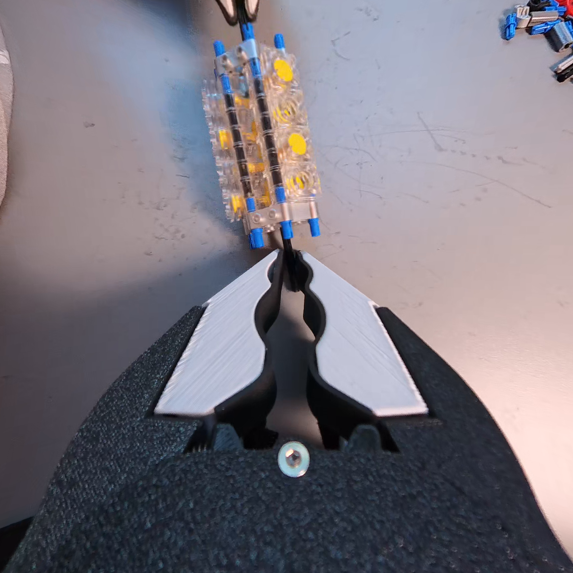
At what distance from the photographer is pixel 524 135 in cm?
16.2

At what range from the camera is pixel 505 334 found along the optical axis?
0.14 metres

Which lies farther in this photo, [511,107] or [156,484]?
[511,107]

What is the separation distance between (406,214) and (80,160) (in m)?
0.20

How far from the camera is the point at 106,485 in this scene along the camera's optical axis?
53 mm

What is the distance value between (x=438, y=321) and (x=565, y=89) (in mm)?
172

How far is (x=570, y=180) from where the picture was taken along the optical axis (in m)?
0.15

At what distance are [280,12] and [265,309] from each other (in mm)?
220

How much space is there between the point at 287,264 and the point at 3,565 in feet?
0.58

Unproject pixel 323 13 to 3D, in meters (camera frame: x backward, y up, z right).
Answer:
(-0.188, 0.191, 0.026)

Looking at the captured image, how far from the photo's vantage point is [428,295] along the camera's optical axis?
14.6 cm

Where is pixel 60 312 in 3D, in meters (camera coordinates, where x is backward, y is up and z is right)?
(-0.156, -0.014, -0.125)

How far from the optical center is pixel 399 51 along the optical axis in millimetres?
179

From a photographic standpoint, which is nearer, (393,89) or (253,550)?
(253,550)

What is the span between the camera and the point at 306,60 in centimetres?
18.1

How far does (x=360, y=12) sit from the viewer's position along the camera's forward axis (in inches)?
7.35

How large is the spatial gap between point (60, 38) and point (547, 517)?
400 mm

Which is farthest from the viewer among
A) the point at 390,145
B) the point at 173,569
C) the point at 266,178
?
the point at 390,145

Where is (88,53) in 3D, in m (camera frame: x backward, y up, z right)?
(-0.191, 0.161, -0.136)

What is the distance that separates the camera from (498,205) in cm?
15.4

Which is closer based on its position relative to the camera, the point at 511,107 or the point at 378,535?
the point at 378,535

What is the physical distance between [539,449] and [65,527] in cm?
18.1

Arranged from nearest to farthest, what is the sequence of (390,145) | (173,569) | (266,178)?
(173,569)
(266,178)
(390,145)
